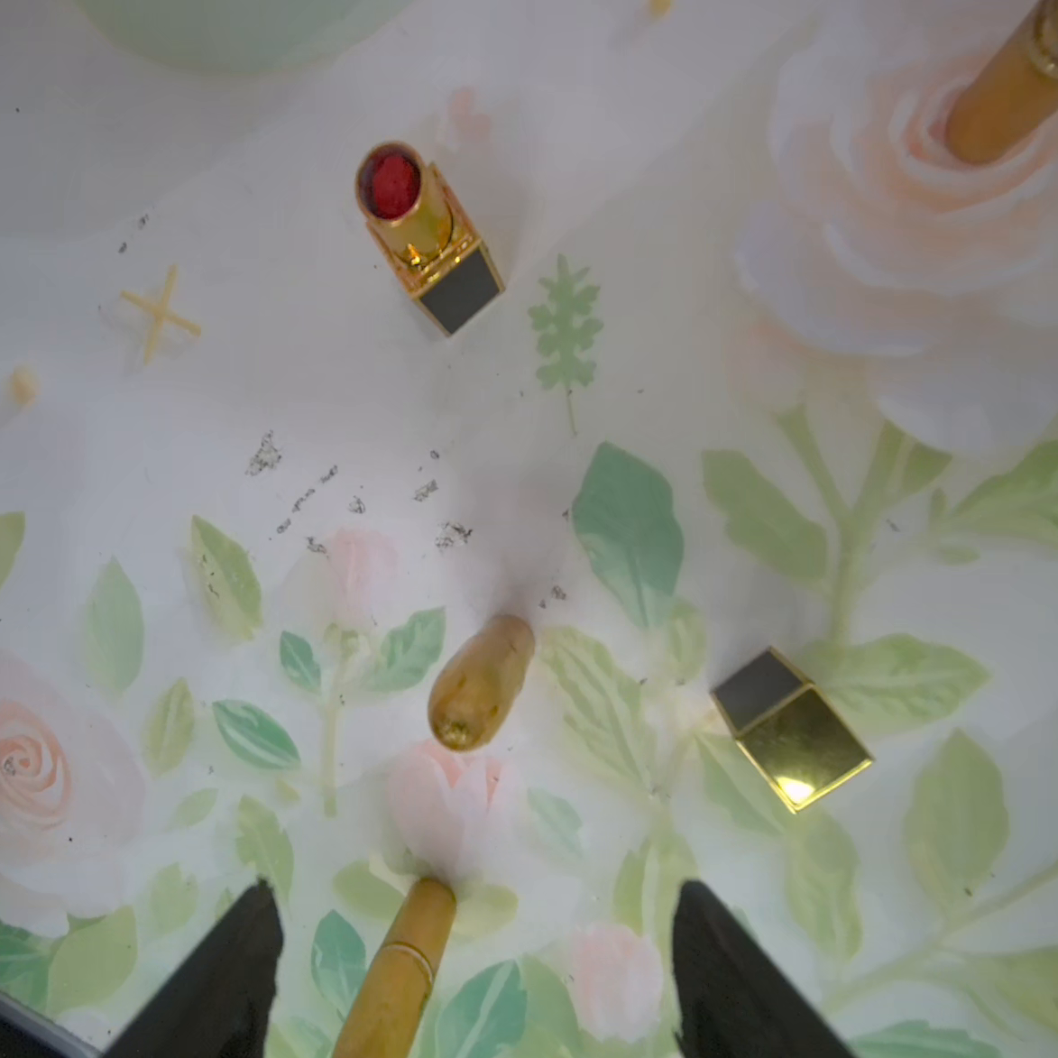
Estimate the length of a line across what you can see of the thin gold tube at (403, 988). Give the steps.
Real size: about 1.9 cm
Edges: (367, 972), (428, 999)
Apparent size = sqrt((428 - 367)^2 + (999 - 972)^2) = 67 px
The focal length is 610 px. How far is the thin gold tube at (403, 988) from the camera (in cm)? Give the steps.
Distance = focal length * real size / apparent size = 610 * 1.9 / 67 = 17.3 cm
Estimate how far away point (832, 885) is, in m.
0.183
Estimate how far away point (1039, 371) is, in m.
0.159
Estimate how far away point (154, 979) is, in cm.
24.1
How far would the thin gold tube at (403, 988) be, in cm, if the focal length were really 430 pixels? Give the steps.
Distance = focal length * real size / apparent size = 430 * 1.9 / 67 = 12.2 cm
